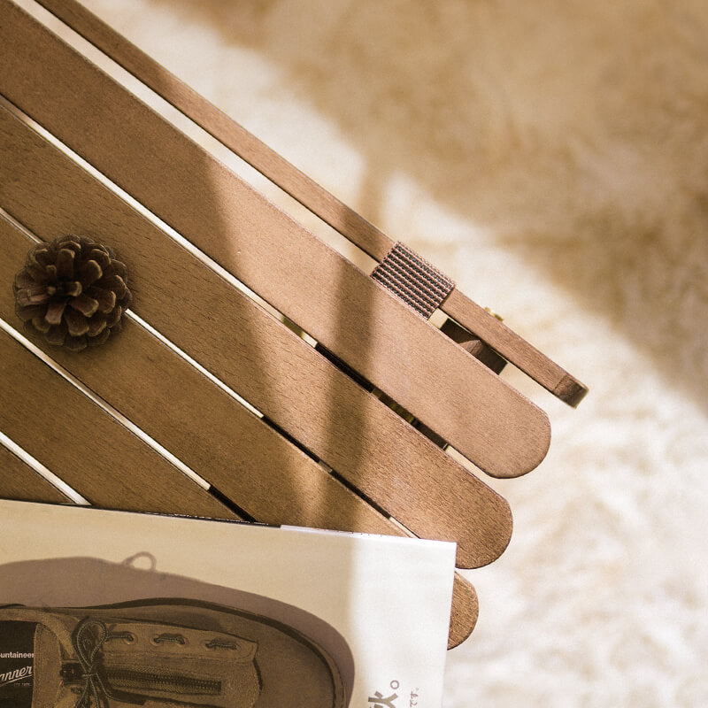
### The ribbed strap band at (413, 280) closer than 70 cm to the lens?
Yes

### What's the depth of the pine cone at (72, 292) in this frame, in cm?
45.3 cm

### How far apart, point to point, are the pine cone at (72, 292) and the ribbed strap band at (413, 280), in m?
0.172 m

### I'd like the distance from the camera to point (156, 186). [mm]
484 mm

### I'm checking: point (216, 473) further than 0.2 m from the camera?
Yes

